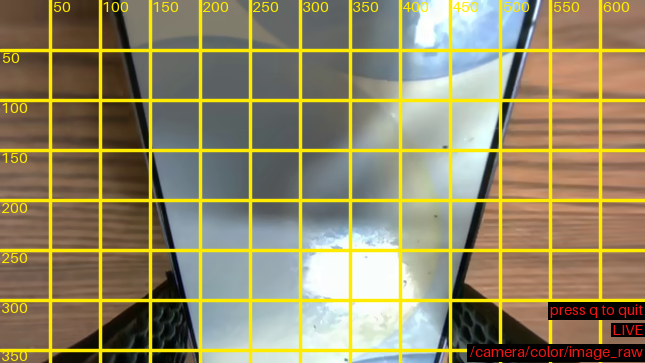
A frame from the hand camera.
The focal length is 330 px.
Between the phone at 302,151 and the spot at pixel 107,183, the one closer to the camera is the phone at 302,151.
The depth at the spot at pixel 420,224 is 7.6cm.
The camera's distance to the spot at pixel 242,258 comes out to 8.1cm.
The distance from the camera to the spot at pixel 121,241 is 11.5cm.
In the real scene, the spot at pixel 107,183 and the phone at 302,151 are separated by 7.2cm, point to point.
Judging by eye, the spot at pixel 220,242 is 7.8cm from the camera.
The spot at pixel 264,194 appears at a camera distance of 7.3cm.
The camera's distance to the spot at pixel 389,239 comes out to 7.8cm.
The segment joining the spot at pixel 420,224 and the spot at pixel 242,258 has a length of 4.4cm.
